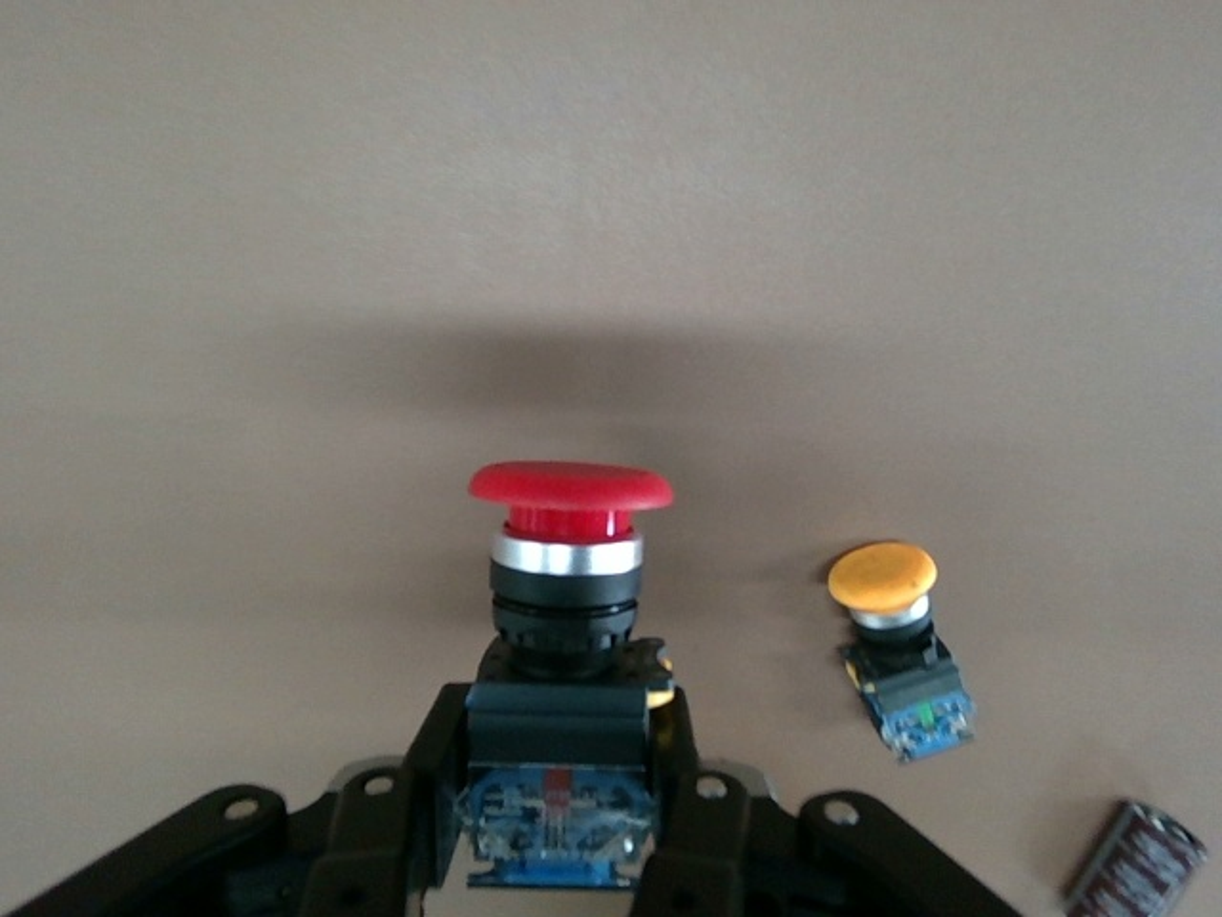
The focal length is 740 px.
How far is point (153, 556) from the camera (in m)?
0.281
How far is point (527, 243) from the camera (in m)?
0.258
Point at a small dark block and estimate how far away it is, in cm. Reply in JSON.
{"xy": [1127, 854], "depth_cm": 31.7}
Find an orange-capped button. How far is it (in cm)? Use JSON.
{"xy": [886, 577], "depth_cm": 27.1}
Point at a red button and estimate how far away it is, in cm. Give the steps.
Position in the image: (571, 490)
Edge pixels: (499, 503), (669, 503)
Span in pixels = 669 - 499 = 170 px
Physical span ~ 3.4 cm
Depth = focal length * physical span / span in pixels = 740 * 3.4 / 170 = 14.8 cm
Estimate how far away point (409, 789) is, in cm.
11.7
